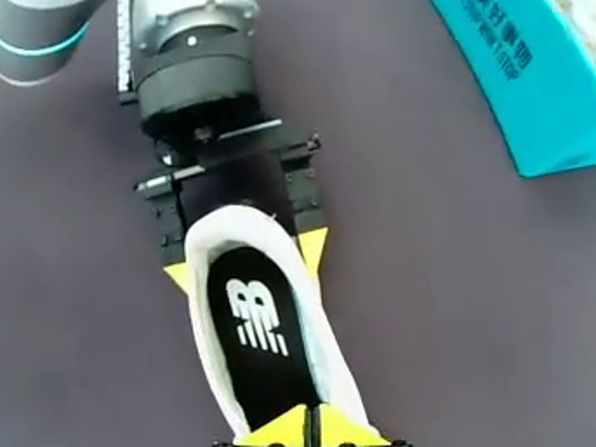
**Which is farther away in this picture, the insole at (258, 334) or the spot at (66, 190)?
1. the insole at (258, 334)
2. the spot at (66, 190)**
2

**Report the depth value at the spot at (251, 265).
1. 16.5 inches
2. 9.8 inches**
2

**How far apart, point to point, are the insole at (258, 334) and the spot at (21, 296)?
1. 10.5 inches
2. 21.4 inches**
1

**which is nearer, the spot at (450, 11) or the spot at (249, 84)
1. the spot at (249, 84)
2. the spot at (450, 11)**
1

